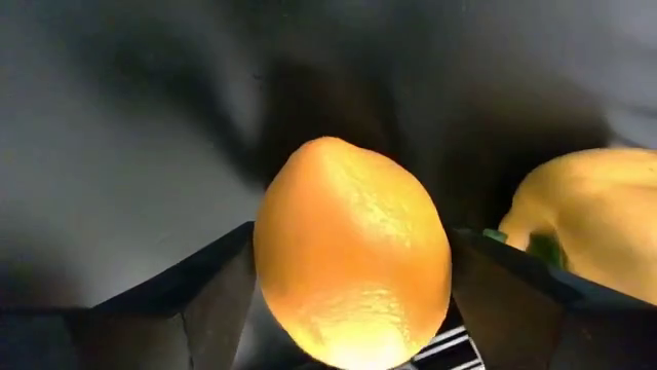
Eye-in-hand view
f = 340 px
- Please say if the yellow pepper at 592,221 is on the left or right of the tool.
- Hmm, right.
